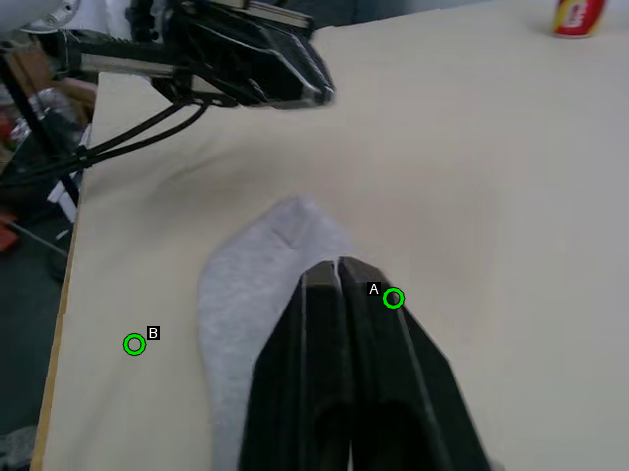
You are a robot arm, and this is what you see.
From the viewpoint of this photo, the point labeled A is 0.075 meters away.
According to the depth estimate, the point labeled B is 0.172 meters from the camera.
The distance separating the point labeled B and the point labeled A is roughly 0.141 meters.
